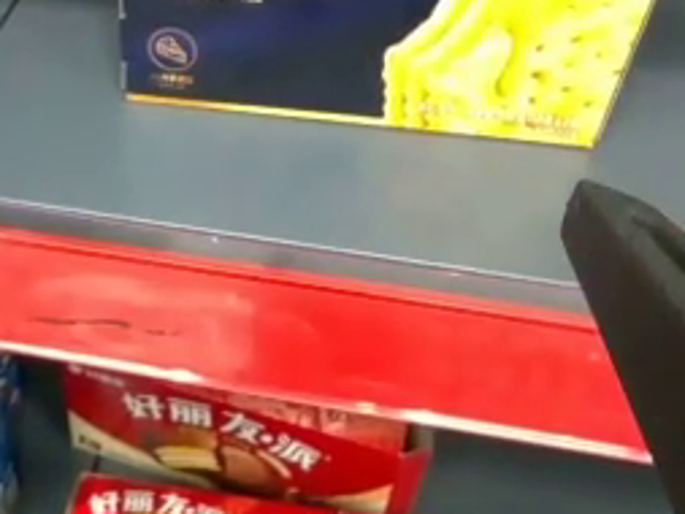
<question>Looking at this photo, what's the depth of the spot at [85, 488]? A rough figure will do. Say it as you would aloud.</question>
<answer>Five hundred thirty millimetres</answer>
<question>distance from camera to the spot at [77, 461]? A rough figure will do. Say it as you would aloud.</question>
<answer>Six hundred fifty-seven millimetres</answer>
<question>600 millimetres: is the spot at [87, 147] farther than that from the camera?</question>
<answer>No</answer>
<question>Determine whether the spot at [272, 252] is located at a distance greater than 700 millimetres from the camera.</question>
<answer>No</answer>
